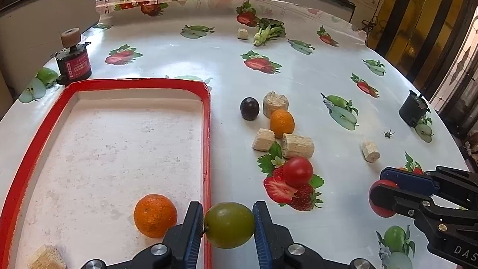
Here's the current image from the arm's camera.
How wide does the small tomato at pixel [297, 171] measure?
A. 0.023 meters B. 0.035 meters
B. 0.035 meters
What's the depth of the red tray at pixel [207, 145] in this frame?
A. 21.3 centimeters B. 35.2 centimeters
A. 21.3 centimeters
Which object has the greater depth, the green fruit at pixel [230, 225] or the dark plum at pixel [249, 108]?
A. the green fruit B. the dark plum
B. the dark plum
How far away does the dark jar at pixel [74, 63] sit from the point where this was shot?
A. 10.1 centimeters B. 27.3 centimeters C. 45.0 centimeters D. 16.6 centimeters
B. 27.3 centimeters
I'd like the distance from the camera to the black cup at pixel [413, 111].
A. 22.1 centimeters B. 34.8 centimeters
B. 34.8 centimeters
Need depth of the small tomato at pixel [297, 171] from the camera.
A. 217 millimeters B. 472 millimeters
A. 217 millimeters
